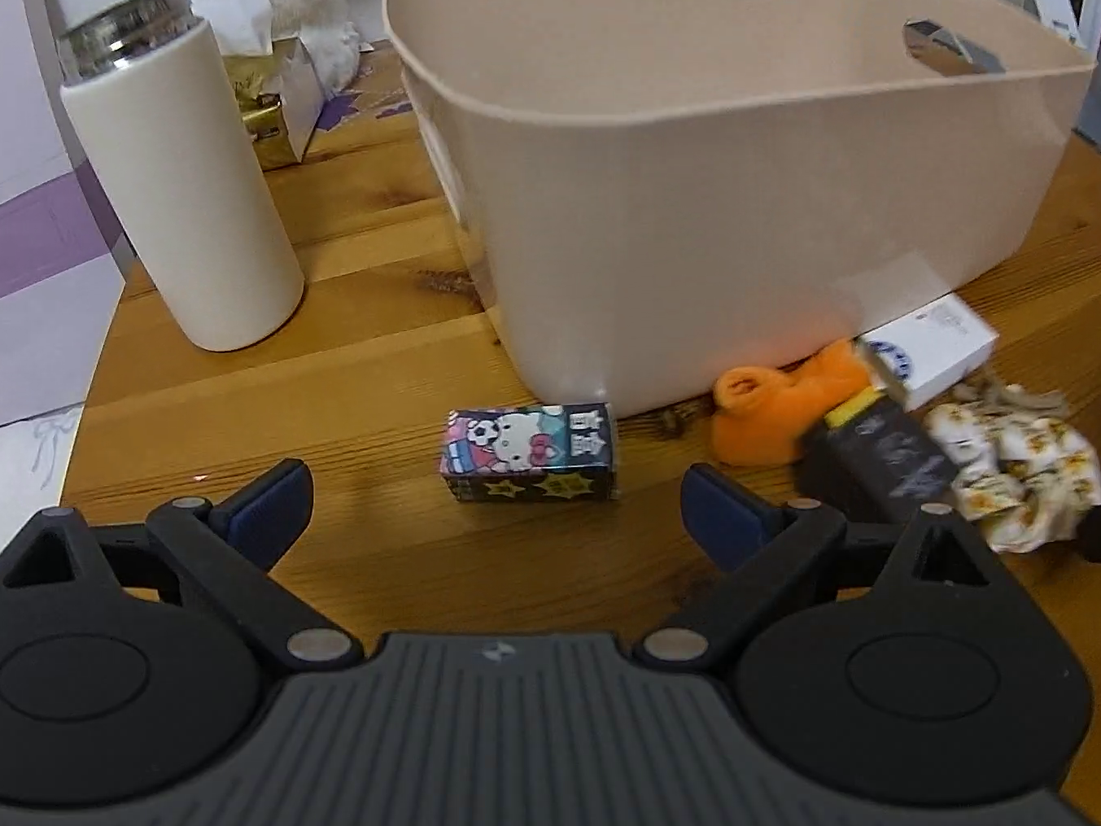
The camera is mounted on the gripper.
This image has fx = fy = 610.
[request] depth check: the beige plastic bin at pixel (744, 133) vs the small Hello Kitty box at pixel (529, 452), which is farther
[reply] small Hello Kitty box
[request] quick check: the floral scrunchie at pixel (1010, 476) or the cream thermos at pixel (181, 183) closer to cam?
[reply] floral scrunchie
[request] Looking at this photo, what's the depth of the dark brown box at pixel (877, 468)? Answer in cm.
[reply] 14.0
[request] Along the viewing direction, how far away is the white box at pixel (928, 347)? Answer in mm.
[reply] 186
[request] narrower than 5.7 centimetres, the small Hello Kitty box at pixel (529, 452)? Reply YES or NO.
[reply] YES.
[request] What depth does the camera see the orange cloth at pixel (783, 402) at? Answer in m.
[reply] 0.169
